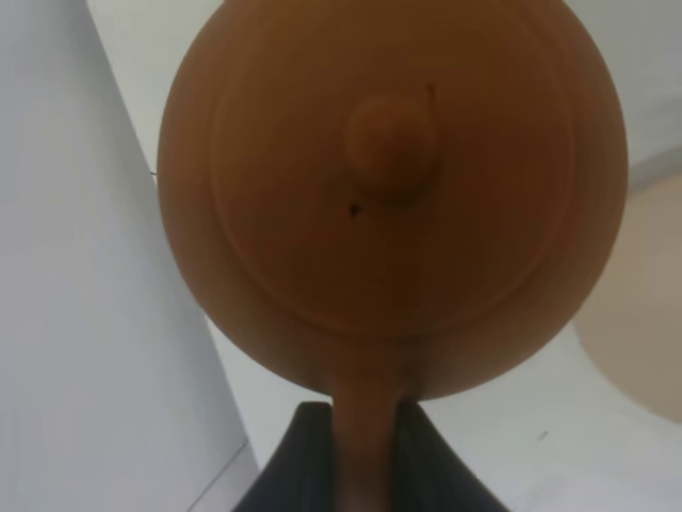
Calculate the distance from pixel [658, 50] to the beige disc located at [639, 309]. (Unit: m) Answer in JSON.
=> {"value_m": 0.087}
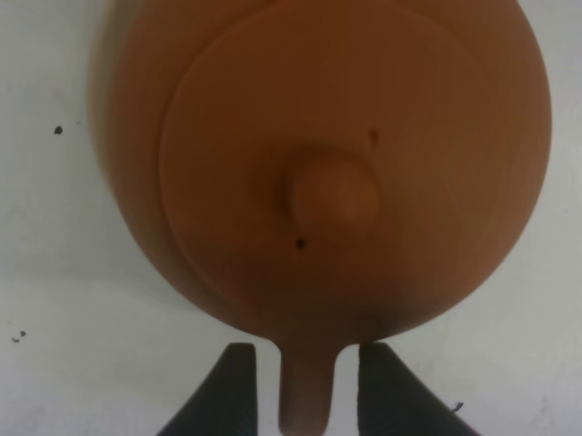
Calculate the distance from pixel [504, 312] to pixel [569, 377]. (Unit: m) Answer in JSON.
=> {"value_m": 0.037}
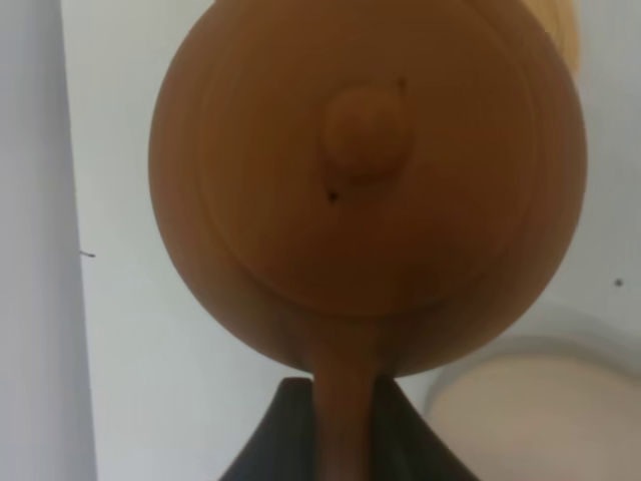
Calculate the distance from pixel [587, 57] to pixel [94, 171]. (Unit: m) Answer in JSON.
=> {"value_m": 0.215}
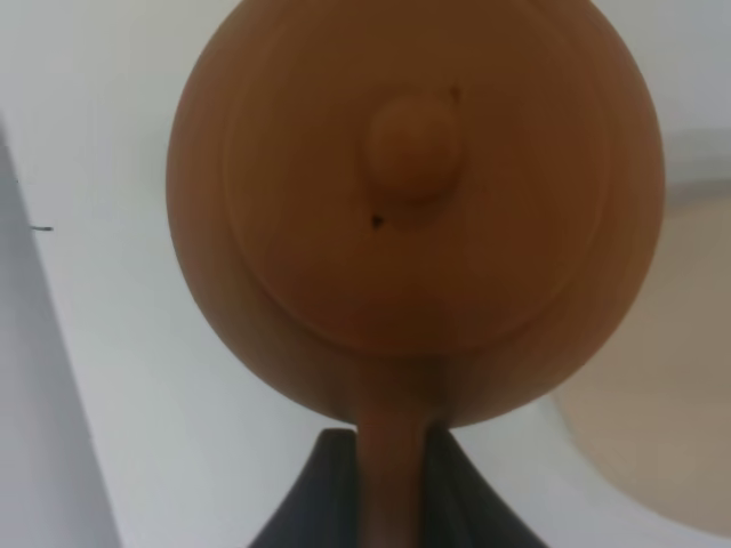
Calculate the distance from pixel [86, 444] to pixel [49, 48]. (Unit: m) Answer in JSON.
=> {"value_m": 0.152}
